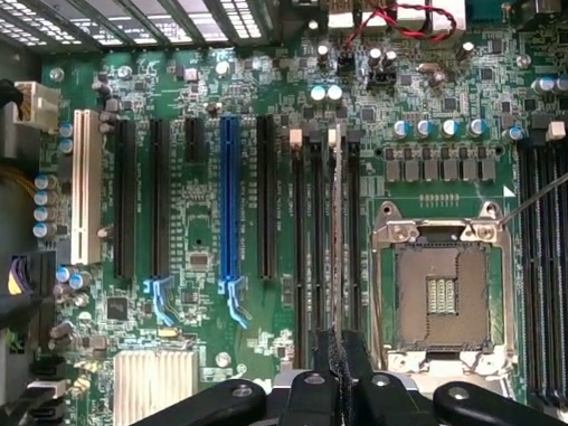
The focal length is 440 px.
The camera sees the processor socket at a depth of 10 inches.
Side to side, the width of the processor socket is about 3 inches.
